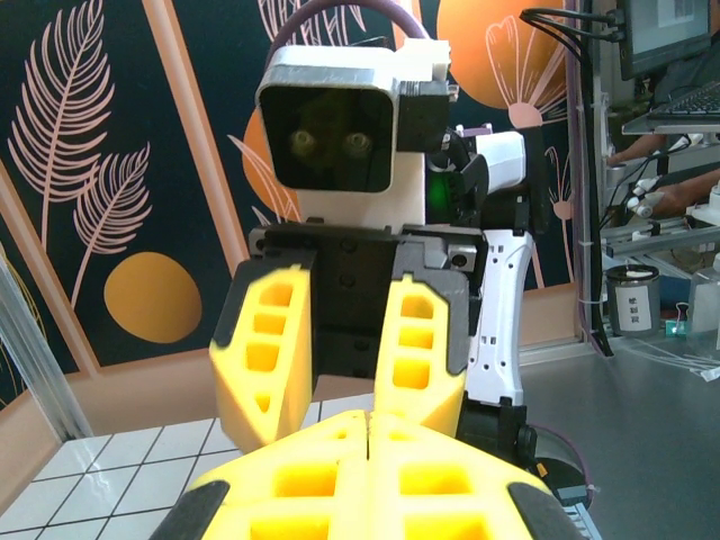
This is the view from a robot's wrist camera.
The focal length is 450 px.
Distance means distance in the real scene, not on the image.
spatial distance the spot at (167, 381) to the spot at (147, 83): 0.540m
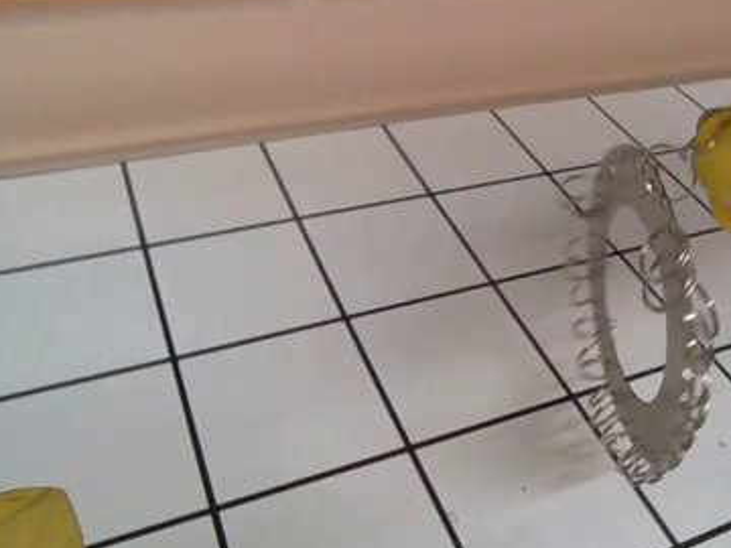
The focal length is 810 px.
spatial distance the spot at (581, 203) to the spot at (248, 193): 0.243m
